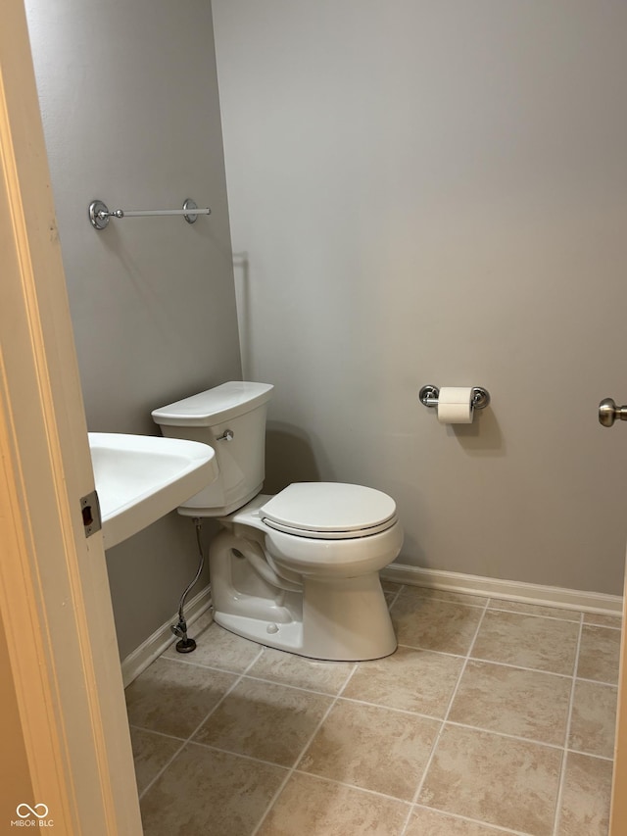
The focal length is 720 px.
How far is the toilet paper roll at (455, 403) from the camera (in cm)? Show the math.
Edge pixels: (455, 387), (455, 424)
Real span ~ 12.1 cm
Apparent span = 424 - 387 = 37 px
Distance from the camera = focal length * real span / apparent span = 720 * 12.1 / 37 = 235.5 cm
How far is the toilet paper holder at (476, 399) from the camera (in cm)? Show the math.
Edge pixels: (418, 396), (490, 399)
Real span ~ 23.8 cm
Apparent span = sqrt((490 - 418)**2 + (399 - 396)**2) = 72 px
Distance from the camera = focal length * real span / apparent span = 720 * 23.8 / 72 = 238.0 cm
